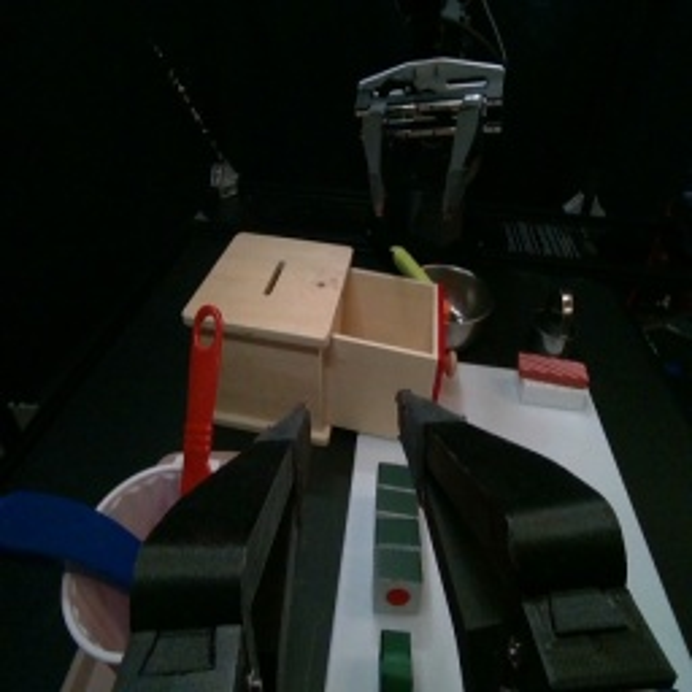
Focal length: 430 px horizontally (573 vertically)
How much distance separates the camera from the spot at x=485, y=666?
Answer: 99 mm.
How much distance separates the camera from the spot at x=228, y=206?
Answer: 821 mm.
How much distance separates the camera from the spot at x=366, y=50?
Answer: 770 mm.
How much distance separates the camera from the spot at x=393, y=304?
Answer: 498 mm.
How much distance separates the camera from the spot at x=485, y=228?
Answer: 781 mm.
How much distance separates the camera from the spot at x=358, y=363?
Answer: 413 mm.
